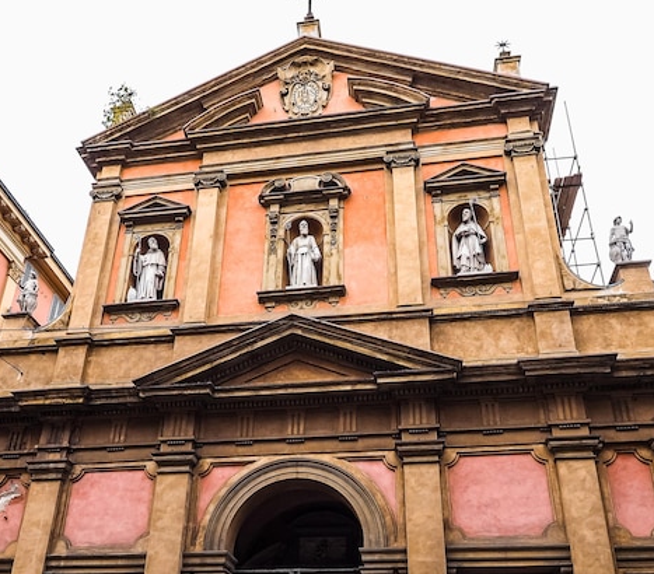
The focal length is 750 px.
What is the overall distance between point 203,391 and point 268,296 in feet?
7.30

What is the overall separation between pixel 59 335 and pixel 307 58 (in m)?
7.55

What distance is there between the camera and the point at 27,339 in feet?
44.0

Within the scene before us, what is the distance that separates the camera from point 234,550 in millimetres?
11500

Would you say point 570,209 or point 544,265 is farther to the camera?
point 570,209

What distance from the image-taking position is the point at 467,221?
42.8 ft

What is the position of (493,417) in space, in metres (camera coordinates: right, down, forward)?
(2.46, 1.93, 10.95)

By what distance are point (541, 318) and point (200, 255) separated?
237 inches

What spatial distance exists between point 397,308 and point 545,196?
10.9 ft

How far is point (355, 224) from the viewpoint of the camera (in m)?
13.5

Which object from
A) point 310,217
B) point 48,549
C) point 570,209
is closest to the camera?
point 48,549

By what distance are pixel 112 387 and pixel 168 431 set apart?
1.20m

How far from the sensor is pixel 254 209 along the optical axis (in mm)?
14191

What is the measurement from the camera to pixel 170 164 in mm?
15312

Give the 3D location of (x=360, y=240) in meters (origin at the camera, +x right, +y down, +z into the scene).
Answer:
(0.59, -0.83, 13.28)

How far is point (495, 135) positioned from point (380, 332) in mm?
4593

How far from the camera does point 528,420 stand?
10.8 metres

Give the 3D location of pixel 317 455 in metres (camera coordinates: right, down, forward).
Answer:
(-0.15, 2.52, 11.10)

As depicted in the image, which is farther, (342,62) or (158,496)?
(342,62)

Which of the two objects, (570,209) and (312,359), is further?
(570,209)

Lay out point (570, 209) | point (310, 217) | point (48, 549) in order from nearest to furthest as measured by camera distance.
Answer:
1. point (48, 549)
2. point (310, 217)
3. point (570, 209)

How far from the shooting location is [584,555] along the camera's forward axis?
31.5 ft

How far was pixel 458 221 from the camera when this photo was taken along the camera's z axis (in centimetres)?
1351
